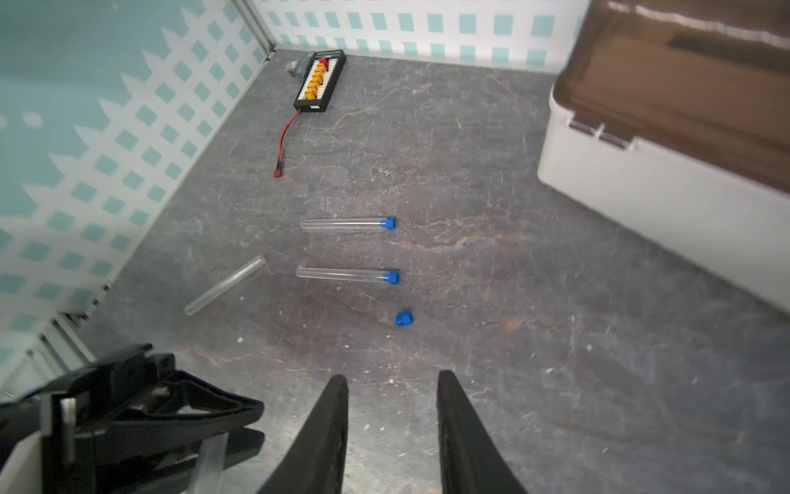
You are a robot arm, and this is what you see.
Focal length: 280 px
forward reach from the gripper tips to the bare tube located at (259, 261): 33.0 centimeters
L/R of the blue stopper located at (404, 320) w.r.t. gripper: right
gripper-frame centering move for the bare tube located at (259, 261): 21.8 centimeters to the left; 14.7 centimeters down
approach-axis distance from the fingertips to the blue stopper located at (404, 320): 20.6 centimeters
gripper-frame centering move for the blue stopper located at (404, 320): 1.7 centimeters to the right; 15.1 centimeters down
